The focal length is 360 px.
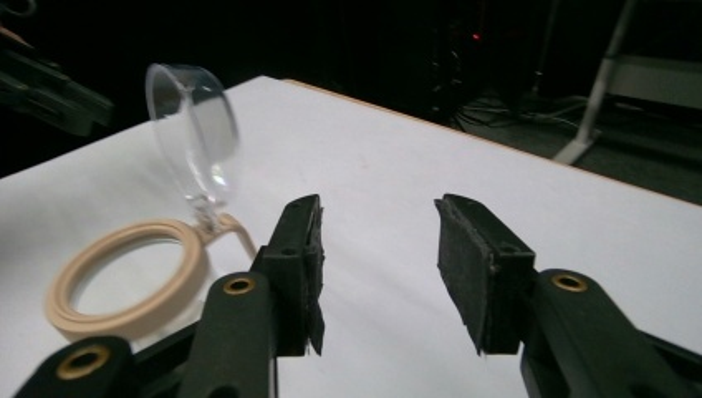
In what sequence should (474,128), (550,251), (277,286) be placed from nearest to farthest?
(277,286) < (550,251) < (474,128)

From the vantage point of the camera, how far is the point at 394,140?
45.4 cm

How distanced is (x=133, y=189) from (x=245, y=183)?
132mm

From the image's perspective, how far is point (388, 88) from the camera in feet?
6.026

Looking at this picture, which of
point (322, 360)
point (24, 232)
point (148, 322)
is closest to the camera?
point (148, 322)

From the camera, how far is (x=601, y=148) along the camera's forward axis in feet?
4.852

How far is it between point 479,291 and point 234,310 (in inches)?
1.95

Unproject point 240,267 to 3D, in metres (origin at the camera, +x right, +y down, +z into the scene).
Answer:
(-0.093, 0.059, 0.307)

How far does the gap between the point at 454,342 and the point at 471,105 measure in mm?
1896

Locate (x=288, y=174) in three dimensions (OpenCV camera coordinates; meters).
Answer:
(-0.070, -0.027, 0.410)

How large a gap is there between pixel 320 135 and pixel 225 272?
238 mm

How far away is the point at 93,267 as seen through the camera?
215 mm

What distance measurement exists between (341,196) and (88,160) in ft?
1.166

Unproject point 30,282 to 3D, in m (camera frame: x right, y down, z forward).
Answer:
(-0.278, 0.073, 0.311)

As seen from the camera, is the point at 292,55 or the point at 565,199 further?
the point at 292,55

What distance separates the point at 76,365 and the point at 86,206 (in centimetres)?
42.0

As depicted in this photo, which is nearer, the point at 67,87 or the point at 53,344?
the point at 53,344

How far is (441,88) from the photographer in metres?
1.771

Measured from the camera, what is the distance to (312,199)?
10.4 cm

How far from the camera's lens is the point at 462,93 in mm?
1953

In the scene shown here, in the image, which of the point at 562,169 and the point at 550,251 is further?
the point at 562,169

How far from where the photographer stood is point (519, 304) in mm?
72

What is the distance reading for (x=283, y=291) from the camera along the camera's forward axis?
0.073m
